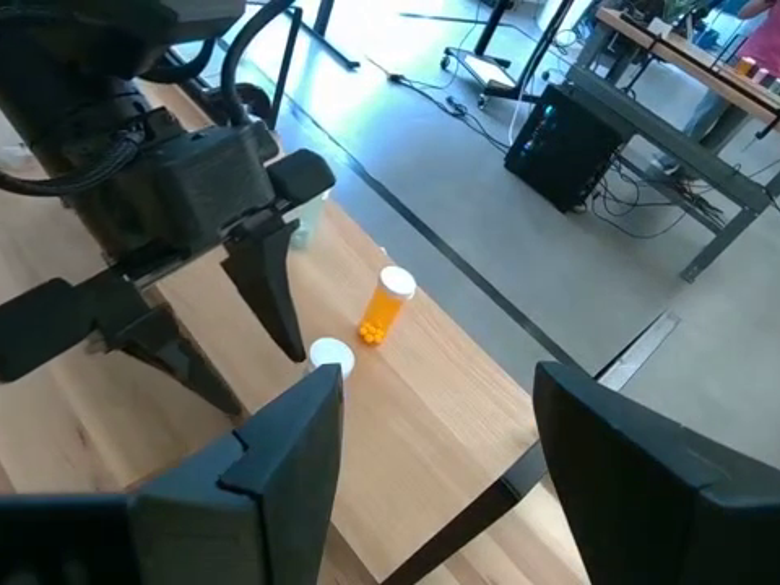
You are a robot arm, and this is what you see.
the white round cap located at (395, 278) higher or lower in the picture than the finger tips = higher
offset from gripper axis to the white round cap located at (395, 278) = left by 0.01 m / down by 0.06 m
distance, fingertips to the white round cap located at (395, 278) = 0.26 m
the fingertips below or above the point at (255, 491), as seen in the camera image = above
